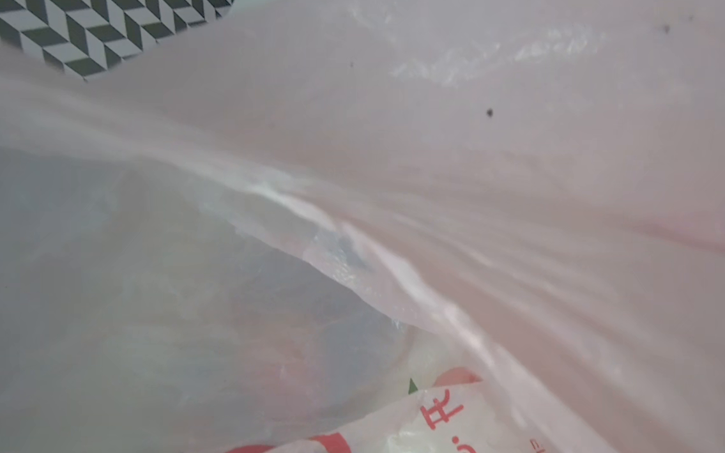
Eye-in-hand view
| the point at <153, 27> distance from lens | 74.0 centimeters |
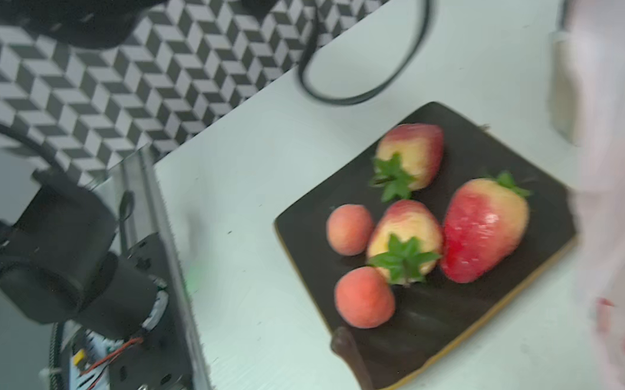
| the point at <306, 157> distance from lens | 44.2 centimeters |
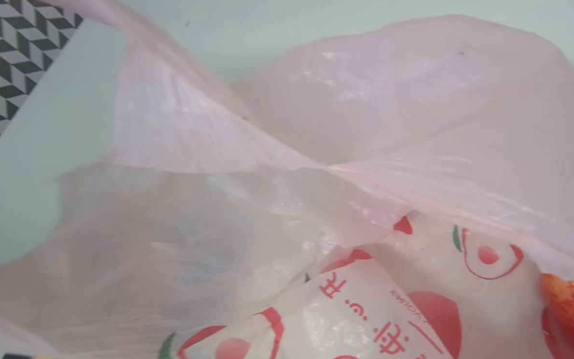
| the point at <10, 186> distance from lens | 50.5 centimeters |
